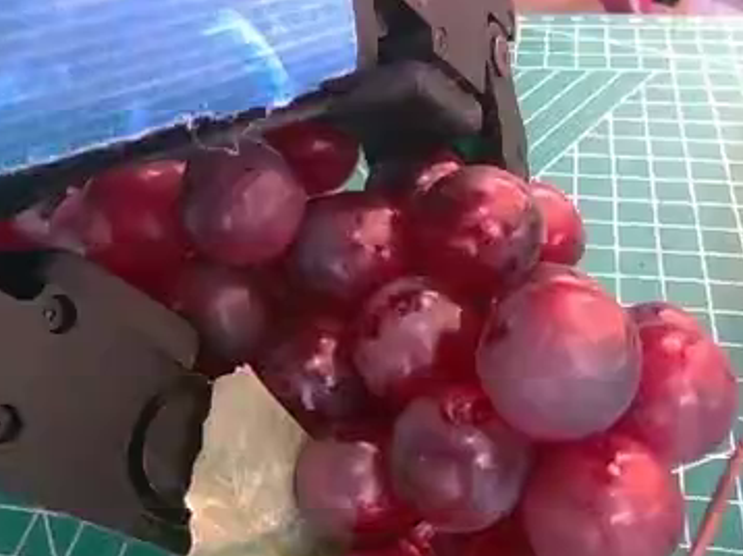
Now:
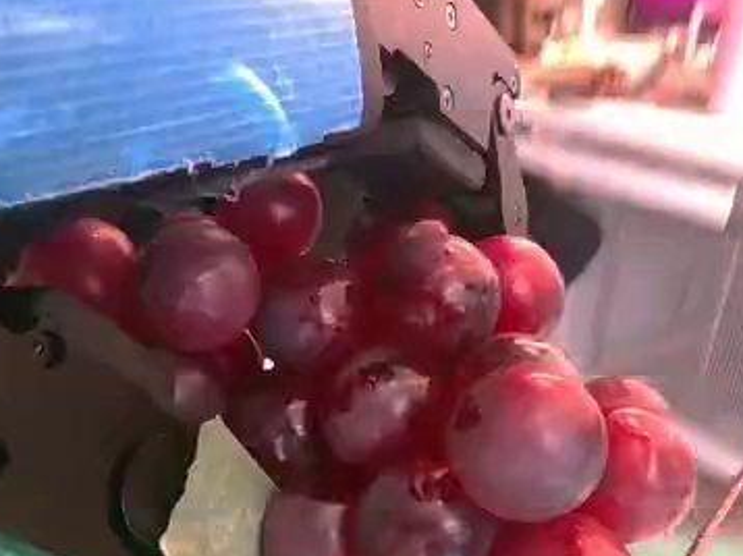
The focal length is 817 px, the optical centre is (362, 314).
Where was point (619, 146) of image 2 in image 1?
out of view
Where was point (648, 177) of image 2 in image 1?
out of view
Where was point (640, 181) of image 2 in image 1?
out of view
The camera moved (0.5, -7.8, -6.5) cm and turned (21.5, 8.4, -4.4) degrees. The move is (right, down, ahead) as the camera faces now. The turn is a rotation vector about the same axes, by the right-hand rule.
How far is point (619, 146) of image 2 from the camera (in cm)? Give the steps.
Match in image 1: out of view, so can't triangulate
Estimated depth ~ 191.4 cm
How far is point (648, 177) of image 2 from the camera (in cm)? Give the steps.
Match in image 1: out of view, so can't triangulate
Estimated depth ~ 187.2 cm
